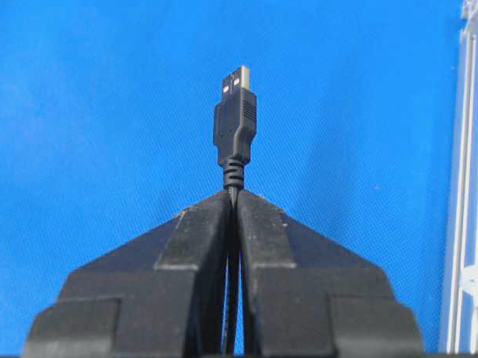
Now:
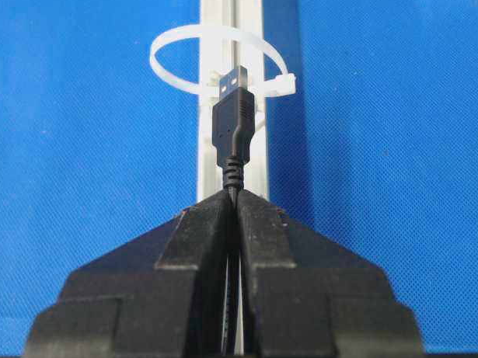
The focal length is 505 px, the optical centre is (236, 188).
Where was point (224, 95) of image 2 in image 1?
moved
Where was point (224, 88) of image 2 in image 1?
moved
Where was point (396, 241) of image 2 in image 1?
out of view
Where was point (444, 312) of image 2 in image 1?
out of view
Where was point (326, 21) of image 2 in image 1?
out of view
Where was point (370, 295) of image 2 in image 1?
on the gripper
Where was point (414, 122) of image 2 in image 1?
out of view
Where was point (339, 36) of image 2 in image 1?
out of view
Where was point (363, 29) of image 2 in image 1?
out of view
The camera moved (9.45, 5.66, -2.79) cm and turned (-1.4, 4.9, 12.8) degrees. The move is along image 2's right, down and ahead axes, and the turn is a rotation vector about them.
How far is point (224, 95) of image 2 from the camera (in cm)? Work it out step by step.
In image 1: it moved, so can't triangulate
Depth by eye ≈ 16.1 cm
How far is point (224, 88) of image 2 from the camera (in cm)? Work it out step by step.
In image 1: it moved, so can't triangulate
Depth by eye ≈ 16.3 cm
